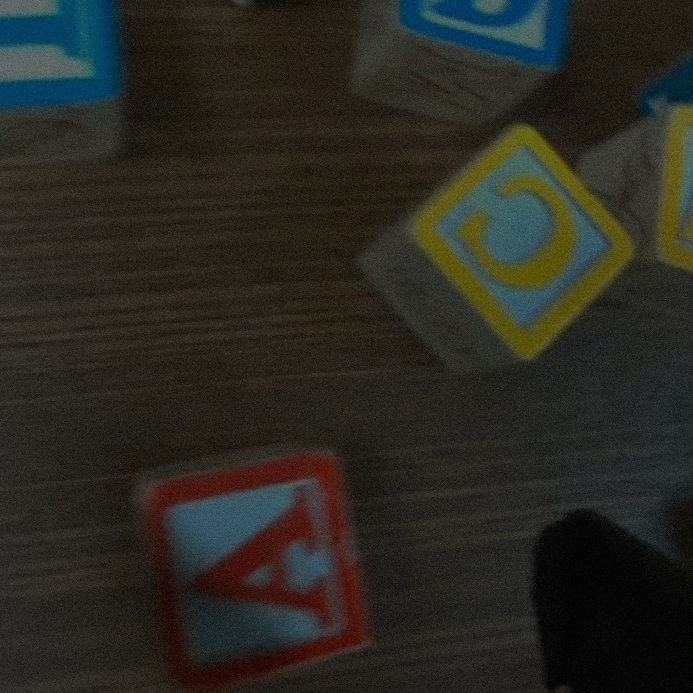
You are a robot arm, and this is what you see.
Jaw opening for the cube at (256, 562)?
2.9 cm
